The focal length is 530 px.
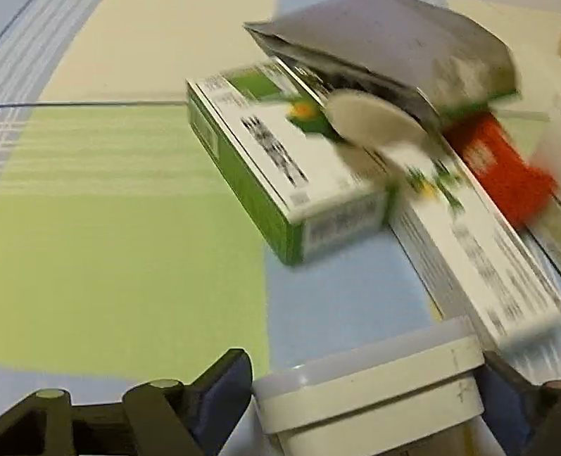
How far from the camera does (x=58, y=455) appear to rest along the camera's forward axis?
7.5 cm

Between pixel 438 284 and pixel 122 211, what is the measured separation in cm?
14.9

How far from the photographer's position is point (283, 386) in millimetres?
119

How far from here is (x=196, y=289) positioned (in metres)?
0.218

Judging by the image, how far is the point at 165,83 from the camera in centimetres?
31.3

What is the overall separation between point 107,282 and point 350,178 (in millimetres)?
114

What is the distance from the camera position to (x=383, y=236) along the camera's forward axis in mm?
240

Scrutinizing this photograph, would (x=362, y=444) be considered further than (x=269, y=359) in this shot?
No

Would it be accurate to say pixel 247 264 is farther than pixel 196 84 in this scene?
No

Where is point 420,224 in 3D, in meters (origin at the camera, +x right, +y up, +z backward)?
(0.058, 0.001, -0.212)

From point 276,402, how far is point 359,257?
0.120m

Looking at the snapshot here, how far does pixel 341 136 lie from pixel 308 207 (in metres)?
0.048

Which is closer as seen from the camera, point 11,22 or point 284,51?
point 284,51

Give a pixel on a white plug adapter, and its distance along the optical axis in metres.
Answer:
(374, 404), 0.119 metres

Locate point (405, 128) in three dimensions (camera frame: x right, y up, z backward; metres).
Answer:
(0.046, 0.038, -0.190)

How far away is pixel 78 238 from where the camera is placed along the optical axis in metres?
0.233

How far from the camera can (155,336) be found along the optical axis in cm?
20.3

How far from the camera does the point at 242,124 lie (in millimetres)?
243
